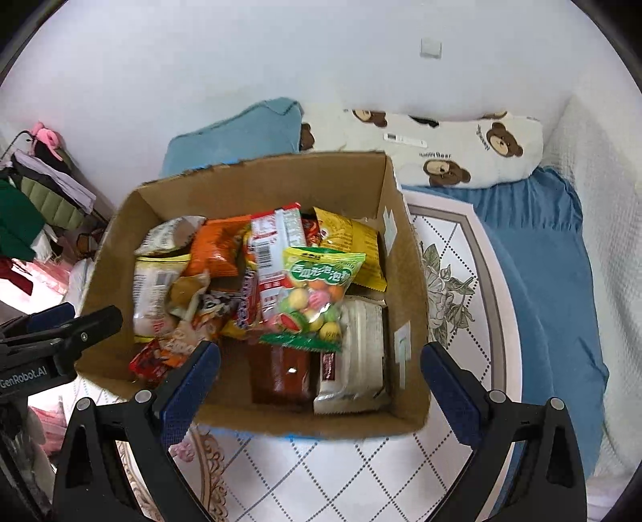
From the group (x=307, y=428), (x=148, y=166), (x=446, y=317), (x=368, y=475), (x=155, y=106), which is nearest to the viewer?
(x=307, y=428)

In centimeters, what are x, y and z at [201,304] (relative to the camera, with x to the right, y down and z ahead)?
(-13.0, 3.4, 25.2)

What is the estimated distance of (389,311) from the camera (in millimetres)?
243

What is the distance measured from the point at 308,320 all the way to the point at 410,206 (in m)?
0.232

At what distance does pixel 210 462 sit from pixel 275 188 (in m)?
0.328

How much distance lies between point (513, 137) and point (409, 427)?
100.0 centimetres

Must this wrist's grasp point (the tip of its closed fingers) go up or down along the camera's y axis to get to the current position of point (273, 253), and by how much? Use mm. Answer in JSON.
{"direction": "up", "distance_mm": 56}

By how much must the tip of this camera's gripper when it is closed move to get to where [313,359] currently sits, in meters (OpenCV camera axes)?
(-0.008, 0.047, 0.103)

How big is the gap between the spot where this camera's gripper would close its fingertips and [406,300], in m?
0.096

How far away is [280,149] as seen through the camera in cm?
81.6

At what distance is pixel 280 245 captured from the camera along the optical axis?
0.863ft

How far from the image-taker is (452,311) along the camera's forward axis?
25.1cm

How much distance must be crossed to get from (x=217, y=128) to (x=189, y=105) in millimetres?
171

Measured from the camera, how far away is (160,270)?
0.827 feet

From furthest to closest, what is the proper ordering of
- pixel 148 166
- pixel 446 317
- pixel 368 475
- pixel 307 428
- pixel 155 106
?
1. pixel 148 166
2. pixel 155 106
3. pixel 446 317
4. pixel 368 475
5. pixel 307 428

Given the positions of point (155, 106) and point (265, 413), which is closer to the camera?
point (265, 413)

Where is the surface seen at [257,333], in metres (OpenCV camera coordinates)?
(-0.058, 0.056, 0.225)

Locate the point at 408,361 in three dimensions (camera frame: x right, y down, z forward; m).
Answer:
(0.068, 0.069, 0.176)

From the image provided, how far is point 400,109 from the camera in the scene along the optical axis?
0.790 meters

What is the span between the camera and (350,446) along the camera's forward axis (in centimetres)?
20.5

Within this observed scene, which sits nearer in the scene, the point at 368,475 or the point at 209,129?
the point at 368,475

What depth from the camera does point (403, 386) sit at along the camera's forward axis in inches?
6.98

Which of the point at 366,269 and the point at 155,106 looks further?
the point at 155,106

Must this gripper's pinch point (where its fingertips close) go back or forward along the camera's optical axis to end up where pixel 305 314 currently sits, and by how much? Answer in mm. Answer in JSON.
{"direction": "forward", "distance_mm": 67}

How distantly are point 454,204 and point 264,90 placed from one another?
82.2 cm

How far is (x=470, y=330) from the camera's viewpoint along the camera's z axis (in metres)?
0.236

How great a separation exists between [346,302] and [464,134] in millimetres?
868
